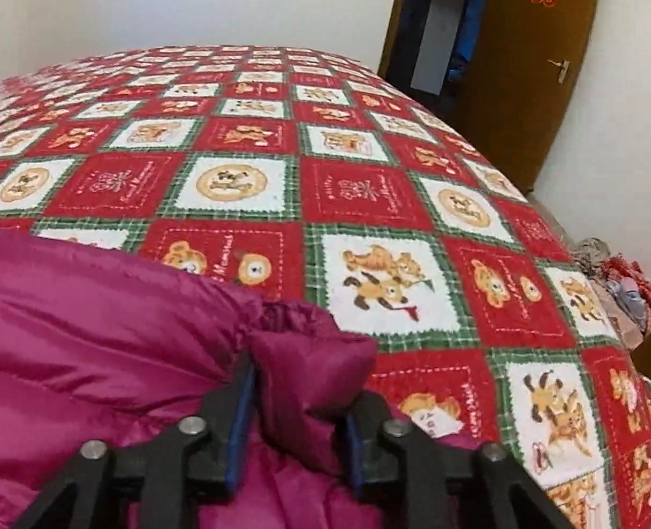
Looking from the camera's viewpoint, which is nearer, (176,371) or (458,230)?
(176,371)

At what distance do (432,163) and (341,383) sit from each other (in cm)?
28.4

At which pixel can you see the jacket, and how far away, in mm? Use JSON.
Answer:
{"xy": [33, 346], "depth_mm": 84}

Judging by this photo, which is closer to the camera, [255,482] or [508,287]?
[255,482]

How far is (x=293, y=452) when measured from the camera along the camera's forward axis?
0.279ft

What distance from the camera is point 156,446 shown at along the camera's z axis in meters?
0.061

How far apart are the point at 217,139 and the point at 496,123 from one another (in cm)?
211.6

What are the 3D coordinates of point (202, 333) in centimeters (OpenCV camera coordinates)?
(-4.4, 2.4, 11.0)

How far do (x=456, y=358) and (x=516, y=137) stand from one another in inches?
80.88

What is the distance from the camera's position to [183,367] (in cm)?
10.3

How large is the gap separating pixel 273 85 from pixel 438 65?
11.446ft

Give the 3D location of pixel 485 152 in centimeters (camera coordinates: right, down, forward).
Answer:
(108.5, -75.2, 193.9)

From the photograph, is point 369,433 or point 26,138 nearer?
point 369,433

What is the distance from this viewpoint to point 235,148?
258mm

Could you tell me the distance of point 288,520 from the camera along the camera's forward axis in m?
0.067

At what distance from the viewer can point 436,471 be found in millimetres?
61

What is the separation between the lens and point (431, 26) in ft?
8.837

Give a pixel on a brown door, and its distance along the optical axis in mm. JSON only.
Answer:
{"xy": [525, 56], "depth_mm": 1403}

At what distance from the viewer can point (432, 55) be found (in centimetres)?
293.9
